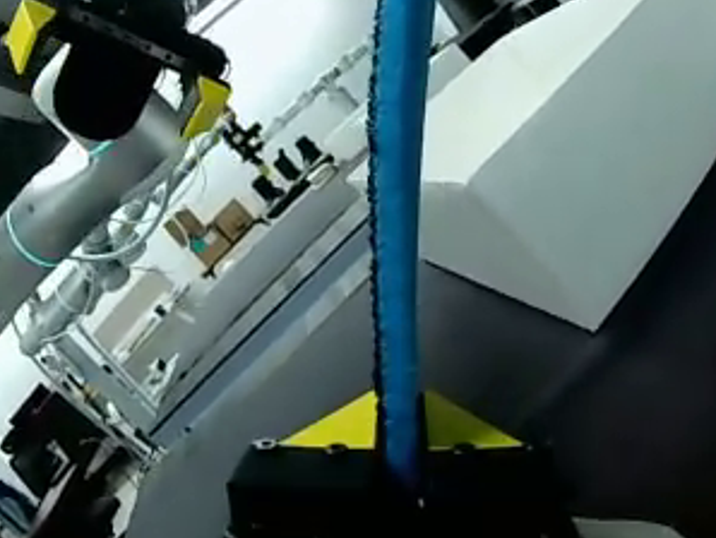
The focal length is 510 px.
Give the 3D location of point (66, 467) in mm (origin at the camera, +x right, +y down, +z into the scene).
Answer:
(-1255, 877, 1788)

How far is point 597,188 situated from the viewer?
0.948ft

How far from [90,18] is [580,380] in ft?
1.232

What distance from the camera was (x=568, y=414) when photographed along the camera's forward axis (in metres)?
0.279

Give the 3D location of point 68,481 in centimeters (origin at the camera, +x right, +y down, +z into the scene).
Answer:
(-113.7, 85.6, 161.8)

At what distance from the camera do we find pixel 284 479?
0.263 feet

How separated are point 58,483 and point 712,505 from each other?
226.6cm

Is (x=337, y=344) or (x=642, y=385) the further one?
(x=337, y=344)

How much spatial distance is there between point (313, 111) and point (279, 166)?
0.616 metres

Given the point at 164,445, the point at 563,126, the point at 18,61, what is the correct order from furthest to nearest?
the point at 164,445, the point at 563,126, the point at 18,61

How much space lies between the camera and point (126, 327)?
4366mm

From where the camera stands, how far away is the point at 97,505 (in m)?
2.544

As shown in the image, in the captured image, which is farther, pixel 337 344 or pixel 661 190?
pixel 337 344

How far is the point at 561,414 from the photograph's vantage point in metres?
0.285

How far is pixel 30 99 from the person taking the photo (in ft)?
11.590

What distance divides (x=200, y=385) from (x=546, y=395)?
987mm

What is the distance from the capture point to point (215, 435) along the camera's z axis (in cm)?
75.9

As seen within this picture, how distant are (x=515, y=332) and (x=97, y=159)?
1.412ft

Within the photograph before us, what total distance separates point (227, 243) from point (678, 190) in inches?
167.67

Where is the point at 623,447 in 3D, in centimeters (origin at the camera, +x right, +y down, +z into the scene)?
(13.6, 9.9, 22.9)

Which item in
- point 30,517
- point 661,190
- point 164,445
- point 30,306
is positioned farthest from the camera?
point 30,517

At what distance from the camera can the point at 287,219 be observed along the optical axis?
230.3cm
